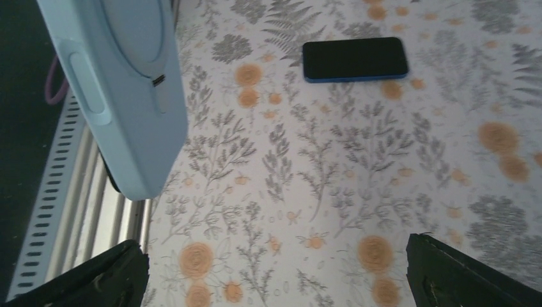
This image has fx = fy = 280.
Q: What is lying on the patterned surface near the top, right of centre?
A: A flat dark rectangle, like a phone
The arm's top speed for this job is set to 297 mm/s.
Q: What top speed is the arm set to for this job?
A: 297 mm/s
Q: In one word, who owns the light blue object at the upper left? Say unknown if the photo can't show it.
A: Unknown
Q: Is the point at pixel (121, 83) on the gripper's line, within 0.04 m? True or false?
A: false
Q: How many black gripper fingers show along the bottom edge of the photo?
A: Two
